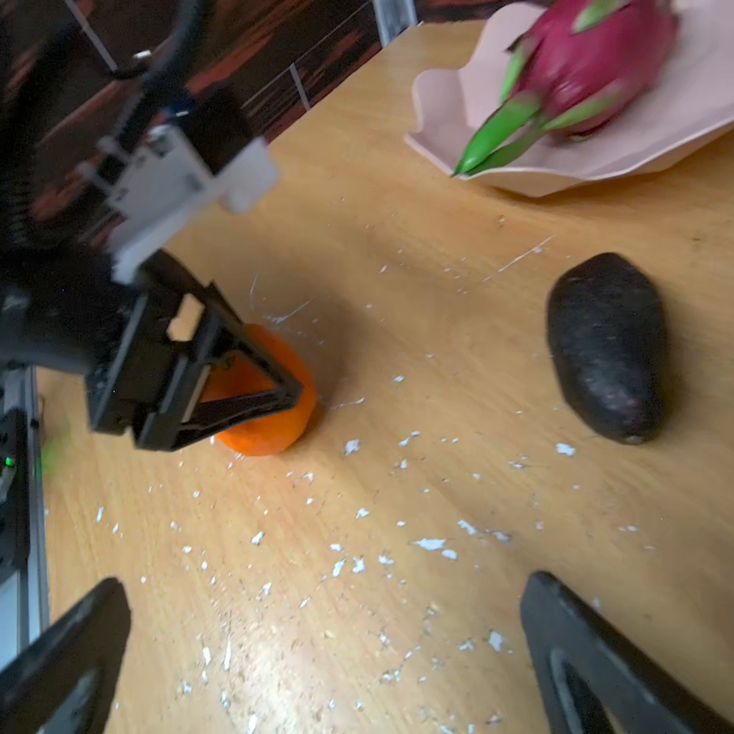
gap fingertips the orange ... 153 mm.
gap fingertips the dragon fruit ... 340 mm.
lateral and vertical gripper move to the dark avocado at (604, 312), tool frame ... Right by 137 mm; up by 22 mm.
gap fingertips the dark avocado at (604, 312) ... 185 mm.
